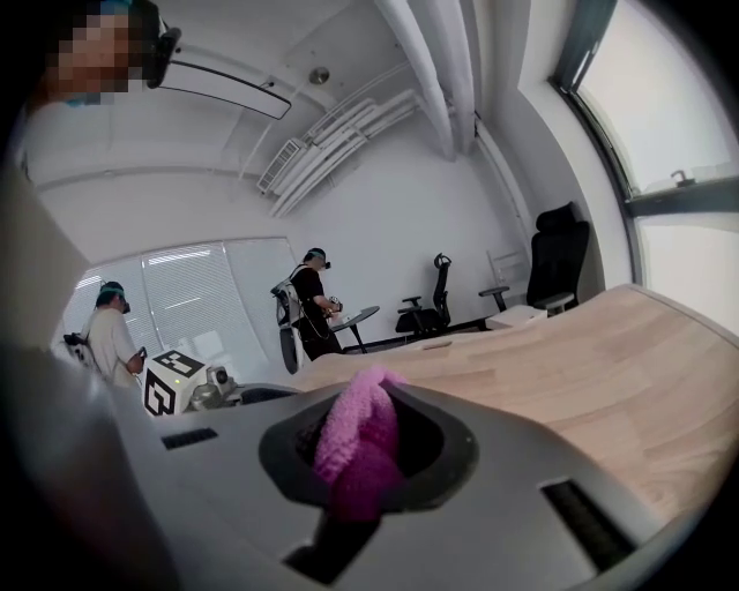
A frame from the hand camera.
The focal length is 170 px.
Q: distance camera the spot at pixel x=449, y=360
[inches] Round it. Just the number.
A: 17
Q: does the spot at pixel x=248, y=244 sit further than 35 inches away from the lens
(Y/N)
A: Y
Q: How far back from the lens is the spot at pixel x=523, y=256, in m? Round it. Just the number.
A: 1.48
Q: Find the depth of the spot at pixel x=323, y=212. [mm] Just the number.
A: 2557
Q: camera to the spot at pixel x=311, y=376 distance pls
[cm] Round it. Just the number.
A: 70
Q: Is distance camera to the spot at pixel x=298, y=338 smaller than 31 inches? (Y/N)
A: N
